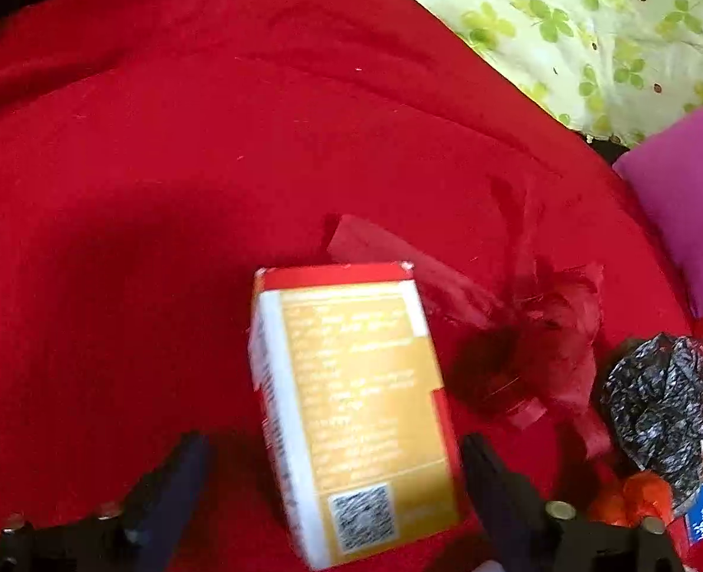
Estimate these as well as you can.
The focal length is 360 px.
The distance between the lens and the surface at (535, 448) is 0.140 m.
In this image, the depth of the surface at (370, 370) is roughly 0.088 m.
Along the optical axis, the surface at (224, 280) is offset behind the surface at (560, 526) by 0.077 m.
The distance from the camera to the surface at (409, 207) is 0.193 m.
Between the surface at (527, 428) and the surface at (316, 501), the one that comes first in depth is the surface at (316, 501).
